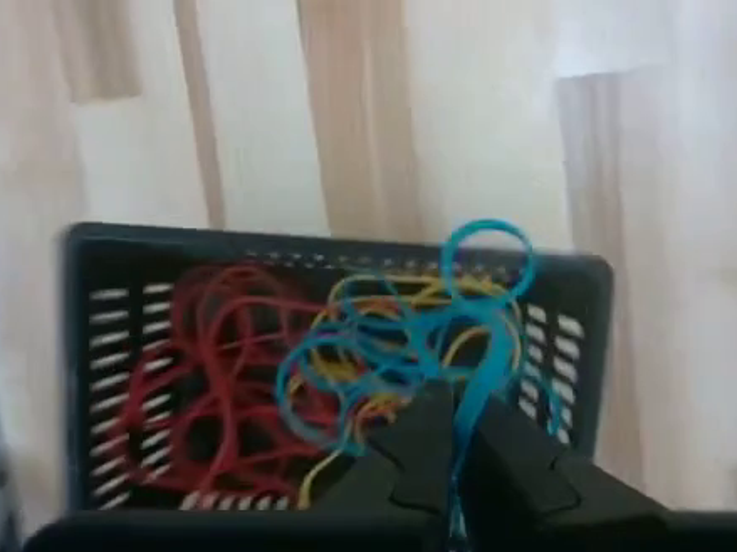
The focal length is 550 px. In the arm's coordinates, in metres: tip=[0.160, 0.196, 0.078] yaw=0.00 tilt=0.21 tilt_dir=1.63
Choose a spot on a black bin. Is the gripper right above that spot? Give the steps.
Black bin: pixel (163, 302)
Spot straight below the gripper: (433, 319)
Error right in the image ≈ -0.096 m
Error up in the image ≈ 0.006 m
Image right, in the arm's axes = (cos(yaw), sin(yaw)) = (cos(0.00), sin(0.00)) = (1.000, 0.000)
Image up, in the arm's axes = (-sin(yaw), cos(yaw)) = (0.000, 1.000)
Move = error right * image right + error up * image up = -0.096 * (1.000, 0.000) + 0.006 * (0.000, 1.000) = (-0.096, 0.006) m
Goal = tip + move = (0.160, 0.196) + (-0.096, 0.006) = (0.064, 0.202) m
Length of the move = sqrt((-0.096)^2 + 0.006^2) = 0.096 m
Lined up (within 0.02 m)? 0.096 >= 0.02, so no
